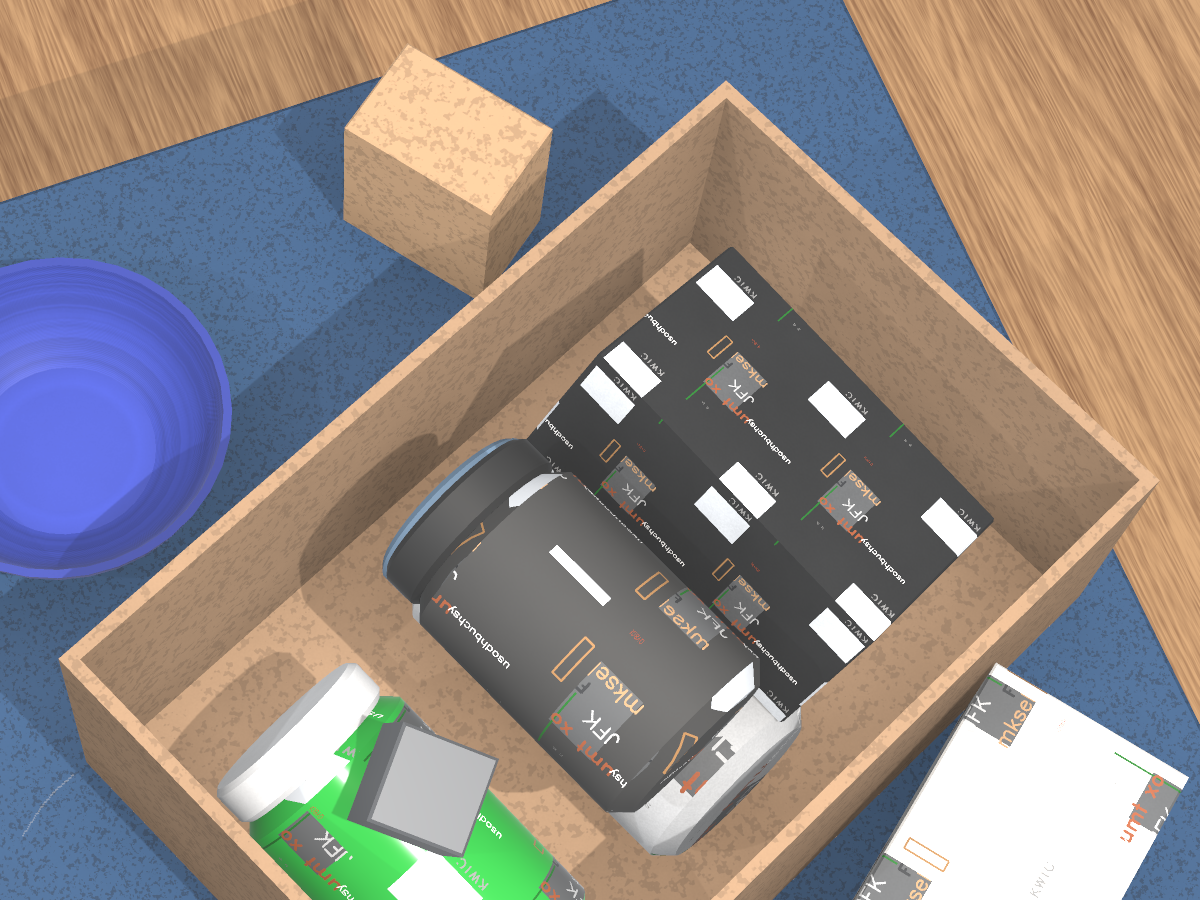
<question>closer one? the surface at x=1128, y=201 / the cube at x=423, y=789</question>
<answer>The cube at x=423, y=789.</answer>
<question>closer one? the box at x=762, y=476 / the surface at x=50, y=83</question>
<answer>The box at x=762, y=476.</answer>
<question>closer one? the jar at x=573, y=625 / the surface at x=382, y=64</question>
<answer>The jar at x=573, y=625.</answer>
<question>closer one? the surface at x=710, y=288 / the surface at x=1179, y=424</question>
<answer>The surface at x=710, y=288.</answer>
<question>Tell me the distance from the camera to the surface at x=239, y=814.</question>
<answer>101.9 cm.</answer>
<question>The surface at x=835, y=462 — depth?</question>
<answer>102.3 cm.</answer>
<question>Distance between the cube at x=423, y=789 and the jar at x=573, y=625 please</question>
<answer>6.9 cm.</answer>
